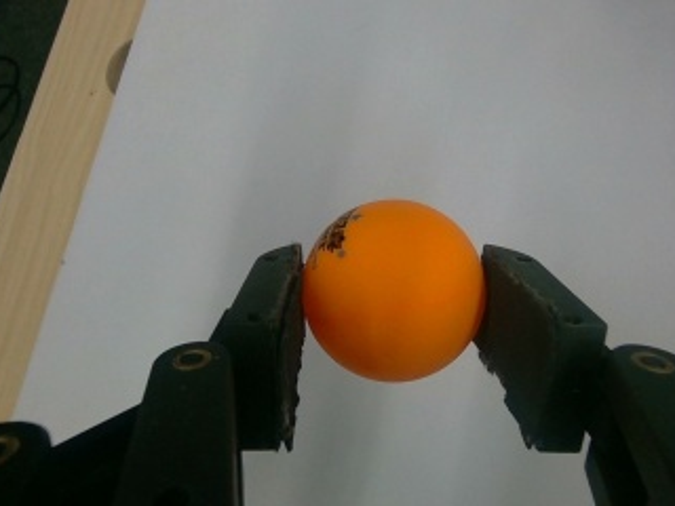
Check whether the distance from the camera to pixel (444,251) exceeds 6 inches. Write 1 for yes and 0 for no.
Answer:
0
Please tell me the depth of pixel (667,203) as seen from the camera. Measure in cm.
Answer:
20.8 centimeters from the camera.
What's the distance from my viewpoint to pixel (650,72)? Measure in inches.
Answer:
The camera is 8.7 inches from pixel (650,72).
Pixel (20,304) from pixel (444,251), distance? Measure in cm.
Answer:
About 34.3 centimeters apart.
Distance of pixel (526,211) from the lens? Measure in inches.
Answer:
It's roughly 8.8 inches from the lens.
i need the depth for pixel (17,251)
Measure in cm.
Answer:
Estimated at 33.4 centimeters.
